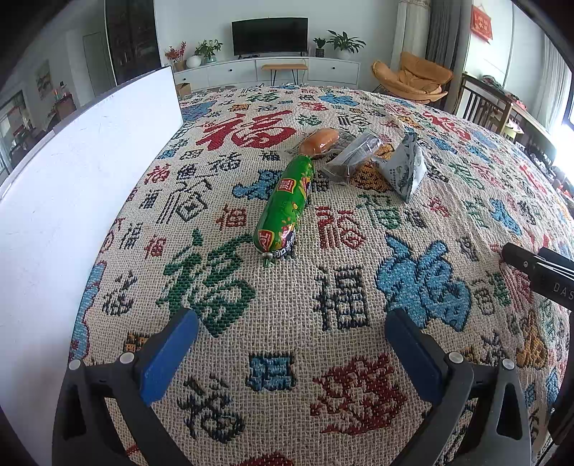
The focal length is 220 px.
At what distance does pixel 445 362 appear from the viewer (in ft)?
0.19

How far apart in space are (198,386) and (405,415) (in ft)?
0.35

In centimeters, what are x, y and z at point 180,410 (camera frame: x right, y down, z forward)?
(-5.5, 8.2, 7.8)

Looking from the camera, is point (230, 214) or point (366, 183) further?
point (366, 183)

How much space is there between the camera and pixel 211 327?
0.348 ft

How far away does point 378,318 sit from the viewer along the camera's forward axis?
10.9 centimetres

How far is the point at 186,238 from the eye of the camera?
0.14 meters

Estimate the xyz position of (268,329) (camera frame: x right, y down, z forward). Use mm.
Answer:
(-11, 42, 106)

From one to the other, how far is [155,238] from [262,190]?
3.56 inches

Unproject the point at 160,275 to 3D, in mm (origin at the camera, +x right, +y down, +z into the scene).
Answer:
(-83, 18, 124)

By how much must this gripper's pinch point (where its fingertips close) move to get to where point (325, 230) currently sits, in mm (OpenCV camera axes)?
(24, -46, 15)

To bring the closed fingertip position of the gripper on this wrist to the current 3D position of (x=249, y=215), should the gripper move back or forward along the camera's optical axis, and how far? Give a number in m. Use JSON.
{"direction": "forward", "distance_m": 0.022}

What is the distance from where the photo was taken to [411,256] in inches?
5.25

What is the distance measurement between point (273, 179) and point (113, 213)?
0.490ft

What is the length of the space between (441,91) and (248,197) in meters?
2.04

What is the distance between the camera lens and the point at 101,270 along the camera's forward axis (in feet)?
0.40

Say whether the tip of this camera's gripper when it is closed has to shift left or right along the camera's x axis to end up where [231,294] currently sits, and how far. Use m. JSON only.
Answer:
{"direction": "left", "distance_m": 0.032}

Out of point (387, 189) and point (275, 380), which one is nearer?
point (275, 380)

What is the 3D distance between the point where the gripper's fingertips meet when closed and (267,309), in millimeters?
21

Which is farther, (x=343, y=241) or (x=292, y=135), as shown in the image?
(x=292, y=135)

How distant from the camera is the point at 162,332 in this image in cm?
7.8

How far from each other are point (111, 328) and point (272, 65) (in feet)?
8.59

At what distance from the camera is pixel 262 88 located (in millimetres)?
374

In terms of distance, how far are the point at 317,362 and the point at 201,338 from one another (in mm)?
61

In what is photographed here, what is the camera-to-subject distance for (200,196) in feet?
0.55

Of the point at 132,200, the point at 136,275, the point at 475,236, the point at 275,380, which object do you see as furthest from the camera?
the point at 132,200

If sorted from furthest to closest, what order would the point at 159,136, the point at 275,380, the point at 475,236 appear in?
the point at 159,136
the point at 475,236
the point at 275,380
